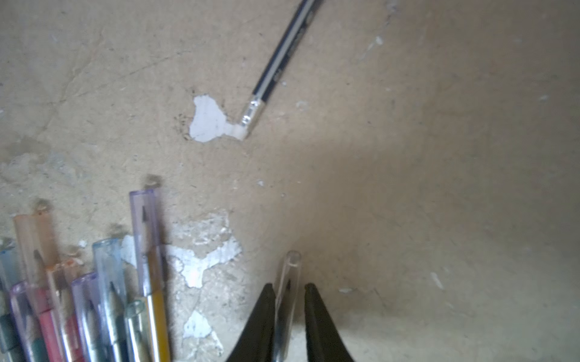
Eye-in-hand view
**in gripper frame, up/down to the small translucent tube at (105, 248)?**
up: 17 mm

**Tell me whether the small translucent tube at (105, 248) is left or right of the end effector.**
left

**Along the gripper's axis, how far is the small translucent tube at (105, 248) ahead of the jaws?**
10 mm

